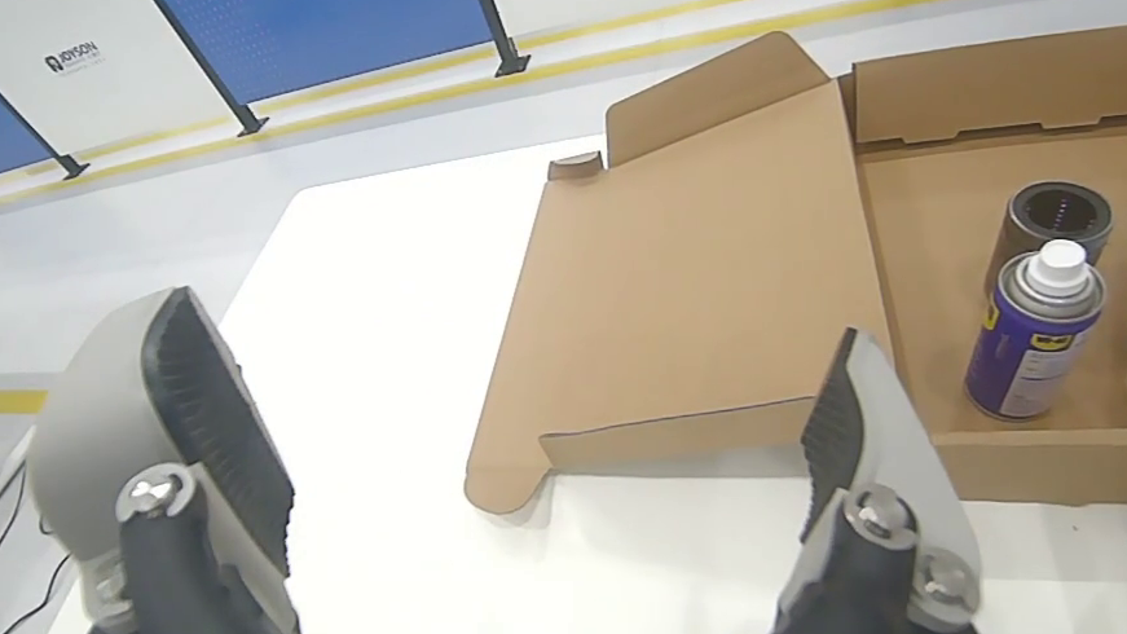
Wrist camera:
Query: Which of the cardboard box at <761, 206> and the spray can at <1048, 296> is at the front, depth-wise?
1) the cardboard box 2) the spray can
Result: 2)
Query: In the real world, how wide is the spray can at <1048, 296>?
1) 80 mm 2) 44 mm 3) 24 mm 4) 13 mm
Result: 2)
